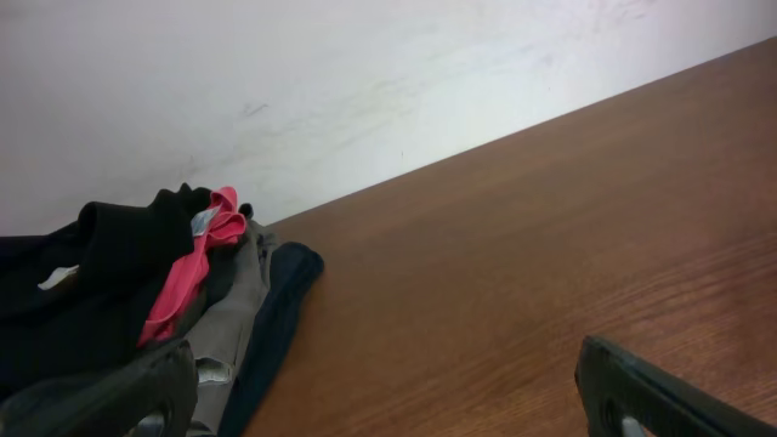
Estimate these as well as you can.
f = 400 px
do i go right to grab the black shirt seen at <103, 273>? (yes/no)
no

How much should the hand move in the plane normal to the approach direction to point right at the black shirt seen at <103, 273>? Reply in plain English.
Aligning the claw with the black shirt seen at <103, 273> in the gripper's own frame takes 20.5 cm to the left and 8.6 cm down.

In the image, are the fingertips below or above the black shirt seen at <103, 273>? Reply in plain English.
In the image, the fingertips are below the black shirt seen at <103, 273>.

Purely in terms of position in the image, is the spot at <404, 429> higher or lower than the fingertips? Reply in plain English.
The spot at <404, 429> is lower in the image.

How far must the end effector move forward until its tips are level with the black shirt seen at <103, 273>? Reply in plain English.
Ignoring sideways offset, the black shirt seen at <103, 273> is ahead of the fingertips along the tool axis by 16.3 cm.

